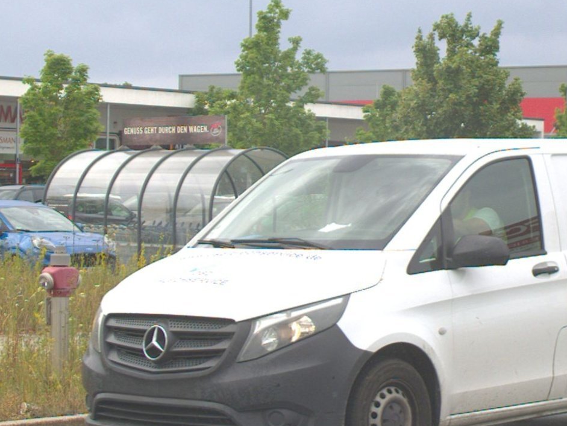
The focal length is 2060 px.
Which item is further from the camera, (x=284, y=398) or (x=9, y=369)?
(x=9, y=369)

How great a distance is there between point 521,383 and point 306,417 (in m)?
1.34

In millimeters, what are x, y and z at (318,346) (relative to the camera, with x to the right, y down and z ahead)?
(186, 702, 10959)

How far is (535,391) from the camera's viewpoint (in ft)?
38.3

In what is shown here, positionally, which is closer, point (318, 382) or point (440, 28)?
point (318, 382)

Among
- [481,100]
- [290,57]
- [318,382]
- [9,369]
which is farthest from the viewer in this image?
[290,57]

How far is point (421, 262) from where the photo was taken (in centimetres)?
1127

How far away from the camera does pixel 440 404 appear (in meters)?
11.0

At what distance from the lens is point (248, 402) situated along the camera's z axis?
36.5 feet

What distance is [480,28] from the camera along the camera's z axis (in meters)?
36.2

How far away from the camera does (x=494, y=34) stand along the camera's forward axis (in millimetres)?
36152

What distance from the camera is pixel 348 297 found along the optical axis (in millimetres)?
11012

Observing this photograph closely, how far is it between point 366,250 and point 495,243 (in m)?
0.72

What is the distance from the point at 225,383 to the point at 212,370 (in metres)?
0.13

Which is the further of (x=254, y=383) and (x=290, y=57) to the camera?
(x=290, y=57)

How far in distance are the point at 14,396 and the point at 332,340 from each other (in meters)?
3.38

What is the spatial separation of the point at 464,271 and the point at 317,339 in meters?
0.97

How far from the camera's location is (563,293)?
38.8 feet

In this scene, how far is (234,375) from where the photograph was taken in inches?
439

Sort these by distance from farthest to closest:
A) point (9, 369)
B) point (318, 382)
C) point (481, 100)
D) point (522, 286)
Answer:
point (481, 100), point (9, 369), point (522, 286), point (318, 382)

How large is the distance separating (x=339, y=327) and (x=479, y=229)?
1.09 m

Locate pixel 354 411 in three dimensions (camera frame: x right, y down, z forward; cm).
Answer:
(37, 103, 1086)

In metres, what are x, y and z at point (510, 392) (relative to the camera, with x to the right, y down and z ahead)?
(1.26, 0.99, 11.51)
